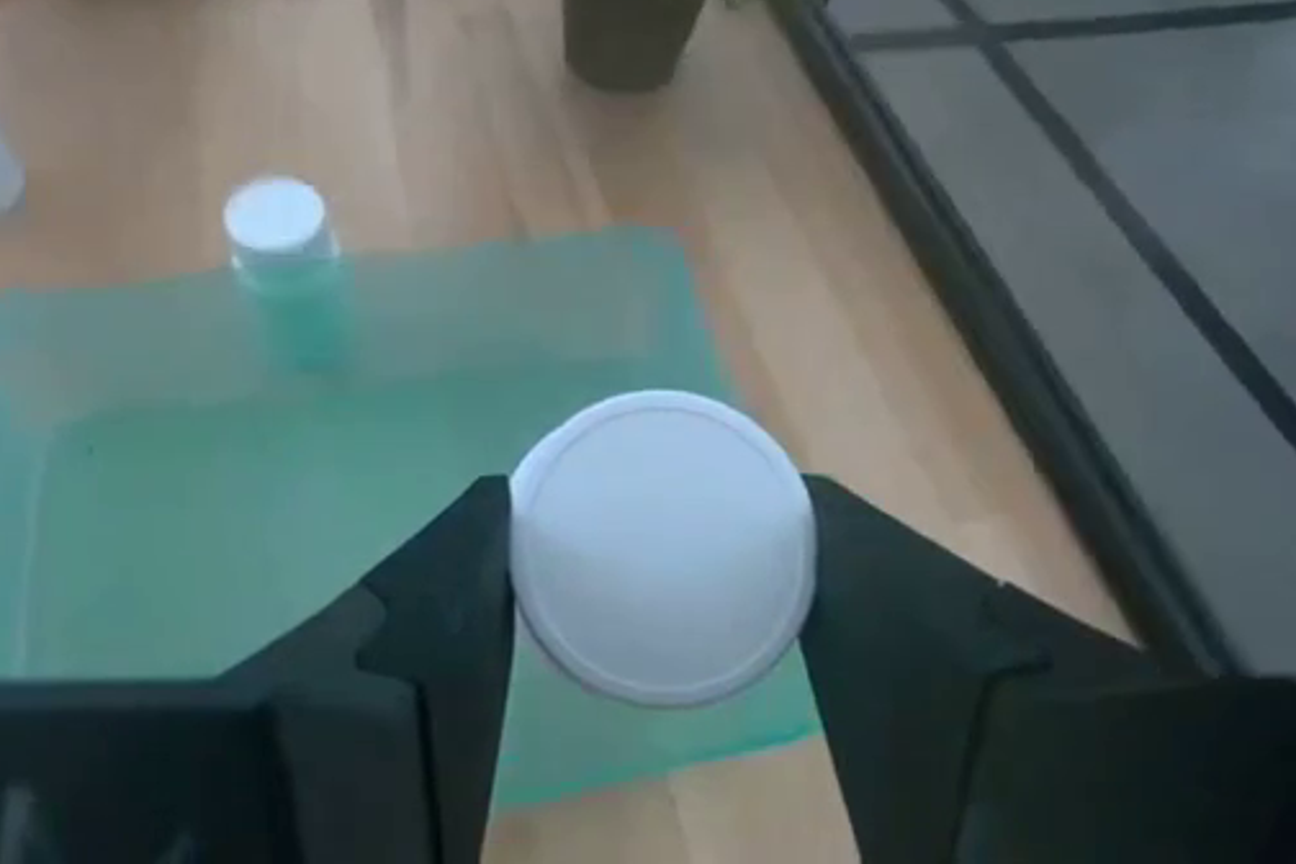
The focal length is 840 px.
Query: Find the depth of the round cap seen at (659, 531). (in mm) Just the number.
Result: 91
Query: gripper aperture needed for the round cap seen at (659, 531) (mm)? Just the number.
Result: 34
